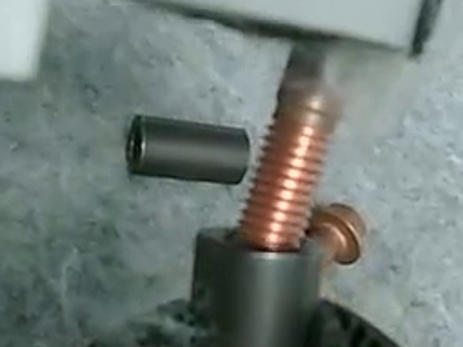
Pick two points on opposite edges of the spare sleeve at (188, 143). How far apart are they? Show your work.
True span ≈ 1.7 cm
Edge pixels: (184, 181), (191, 121)
Apparent span = √((191 - 184)² + (181 - 121)²) = 60 px
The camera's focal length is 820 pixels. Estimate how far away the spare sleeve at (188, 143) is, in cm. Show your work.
Depth = focal length · true span / apparent span = 820 · 1.7 / 60 = 23.2 cm
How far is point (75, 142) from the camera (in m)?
0.23
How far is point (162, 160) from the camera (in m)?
0.23
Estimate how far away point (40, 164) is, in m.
0.22
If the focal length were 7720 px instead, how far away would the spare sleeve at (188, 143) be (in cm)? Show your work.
Depth = focal length · true span / apparent span = 7720 · 1.7 / 60 = 218.7 cm
